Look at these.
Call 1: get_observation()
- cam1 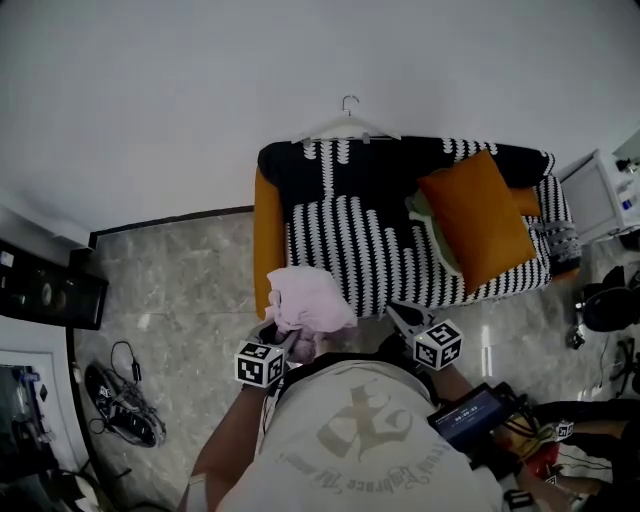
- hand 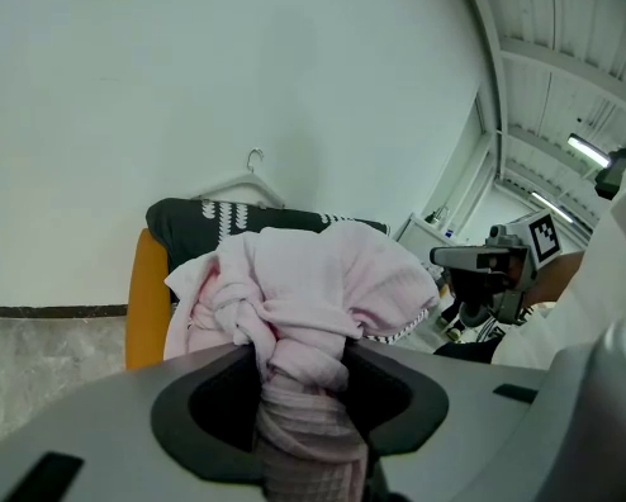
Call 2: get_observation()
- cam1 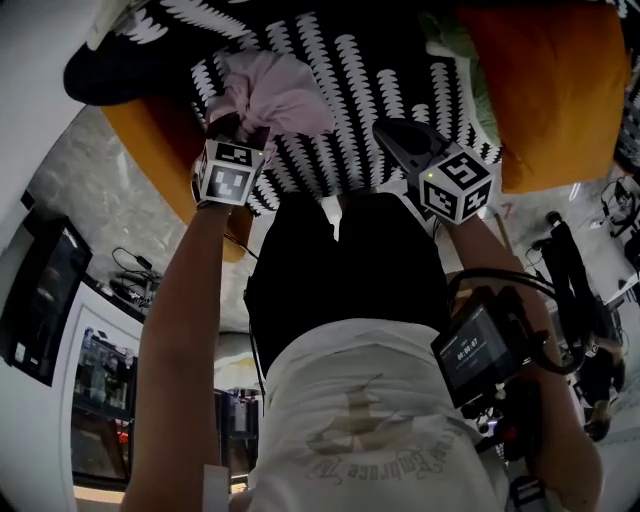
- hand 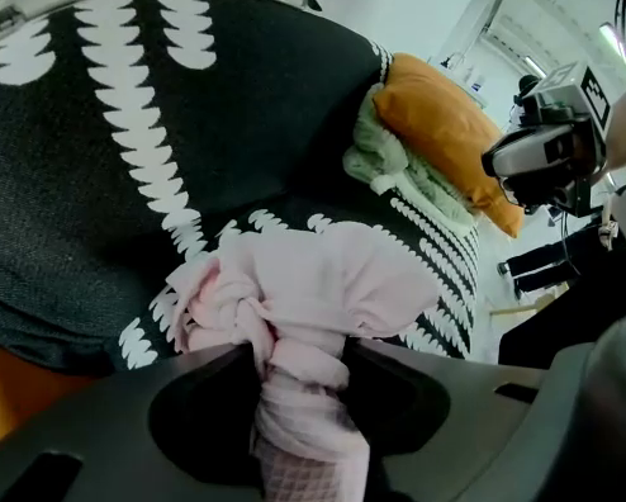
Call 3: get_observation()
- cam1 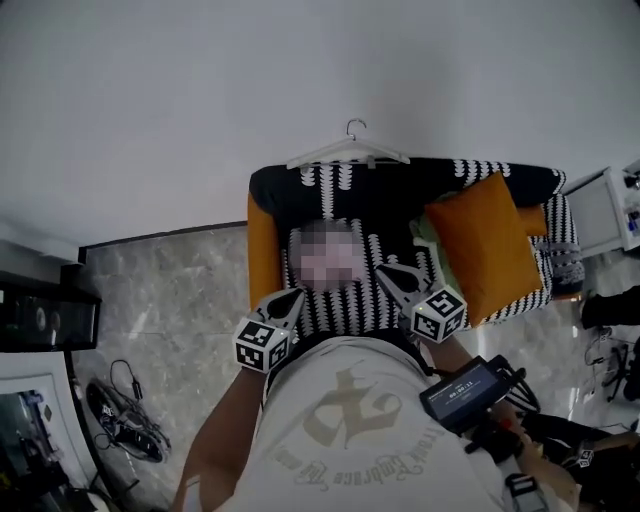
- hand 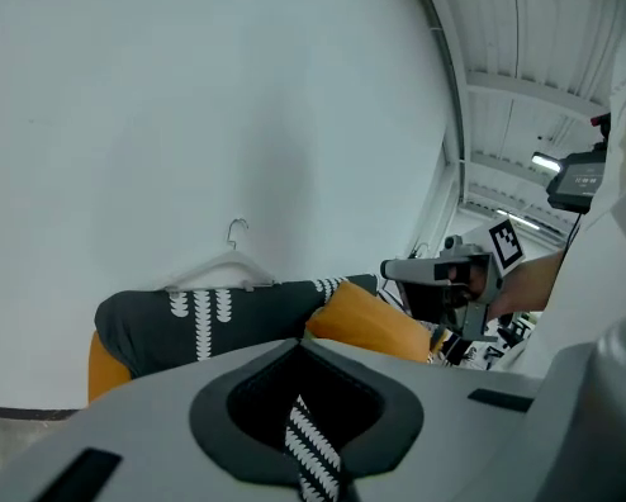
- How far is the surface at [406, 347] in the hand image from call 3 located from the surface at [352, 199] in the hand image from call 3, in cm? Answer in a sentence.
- From the surface at [406, 347] in the hand image from call 3 to the surface at [352, 199] in the hand image from call 3 it is 64.4 cm.
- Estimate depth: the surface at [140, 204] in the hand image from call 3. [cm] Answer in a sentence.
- The distance from the camera to the surface at [140, 204] in the hand image from call 3 is 31.5 cm.
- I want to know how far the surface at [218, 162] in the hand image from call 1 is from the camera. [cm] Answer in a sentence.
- As far as I can tell, the surface at [218, 162] in the hand image from call 1 is 57.2 cm from the camera.
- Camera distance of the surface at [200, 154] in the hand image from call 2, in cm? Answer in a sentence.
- The surface at [200, 154] in the hand image from call 2 has a depth from the camera of 16.0 cm.
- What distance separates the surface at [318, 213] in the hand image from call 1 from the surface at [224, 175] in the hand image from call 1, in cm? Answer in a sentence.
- A straight line from the surface at [318, 213] in the hand image from call 1 to the surface at [224, 175] in the hand image from call 1 would be 49.9 cm long.
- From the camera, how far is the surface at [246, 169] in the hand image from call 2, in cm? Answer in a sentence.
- The surface at [246, 169] in the hand image from call 2 sits 22.8 cm from the camera.
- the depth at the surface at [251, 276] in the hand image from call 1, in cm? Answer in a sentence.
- The camera sees the surface at [251, 276] in the hand image from call 1 at a depth of 9.6 cm.
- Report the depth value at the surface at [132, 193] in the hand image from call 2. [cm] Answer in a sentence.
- Along the camera's viewing axis, the surface at [132, 193] in the hand image from call 2 is 11.8 cm out.
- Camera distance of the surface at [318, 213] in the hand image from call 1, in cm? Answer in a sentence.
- Relative to the camera, the surface at [318, 213] in the hand image from call 1 sits at a depth of 96.6 cm.
